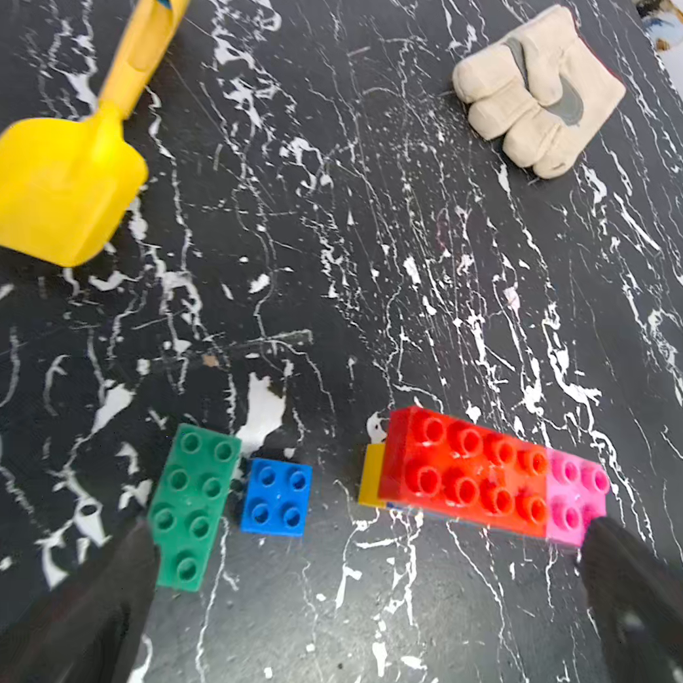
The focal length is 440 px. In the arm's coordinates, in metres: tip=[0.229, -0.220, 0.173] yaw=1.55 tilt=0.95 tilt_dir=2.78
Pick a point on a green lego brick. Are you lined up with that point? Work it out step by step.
Green lego brick: at (187, 505)
Spot straight below the gripper: (249, 516)
Error right in the picture ≈ -0.028 m
Error up in the picture ≈ 0.004 m
Picture right, in the arm's axes = (cos(yaw), sin(yaw)) = (cos(1.55), sin(1.55)) = (0.021, 1.000)
Picture up, in the arm's axes = (-sin(yaw), cos(yaw)) = (-1.000, 0.021)
Move = error right * picture right + error up * picture up = -0.028 * (0.021, 1.000) + 0.004 * (-1.000, 0.021) = (-0.005, -0.028) m
New position = tip + move = (0.229, -0.220) + (-0.005, -0.028) = (0.224, -0.248) m
Length of the move = sqrt((-0.005)^2 + (-0.028)^2) = 0.028 m
Lined up (within 0.02 m)? 0.028 >= 0.02, so no
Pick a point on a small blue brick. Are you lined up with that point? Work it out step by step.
Small blue brick: at (275, 508)
Spot straight below the gripper: (249, 516)
Error right in the picture ≈ 0.013 m
Error up in the picture ≈ 0.003 m
Picture right, in the arm's axes = (cos(yaw), sin(yaw)) = (cos(1.55), sin(1.55)) = (0.021, 1.000)
Picture up, in the arm's axes = (-sin(yaw), cos(yaw)) = (-1.000, 0.021)
Move = error right * picture right + error up * picture up = 0.013 * (0.021, 1.000) + 0.003 * (-1.000, 0.021) = (-0.003, 0.013) m
New position = tip + move = (0.229, -0.220) + (-0.003, 0.013) = (0.226, -0.207) m
Length of the move = sqrt((-0.003)^2 + 0.013^2) = 0.013 m
Lined up (within 0.02 m)? 0.013 < 0.02, so yes
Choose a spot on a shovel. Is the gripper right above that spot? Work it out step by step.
Shovel: at (43, 194)
Spot straight below the gripper: (249, 516)
Error right in the picture ≈ -0.120 m
Error up in the picture ≈ 0.145 m
Picture right, in the arm's axes = (cos(yaw), sin(yaw)) = (cos(1.55), sin(1.55)) = (0.021, 1.000)
Picture up, in the arm's axes = (-sin(yaw), cos(yaw)) = (-1.000, 0.021)
Move = error right * picture right + error up * picture up = -0.120 * (0.021, 1.000) + 0.145 * (-1.000, 0.021) = (-0.148, -0.117) m
New position = tip + move = (0.229, -0.220) + (-0.148, -0.117) = (0.081, -0.337) m
Length of the move = sqrt((-0.148)^2 + (-0.117)^2) = 0.189 m
Lined up (within 0.02 m)? 0.189 >= 0.02, so no
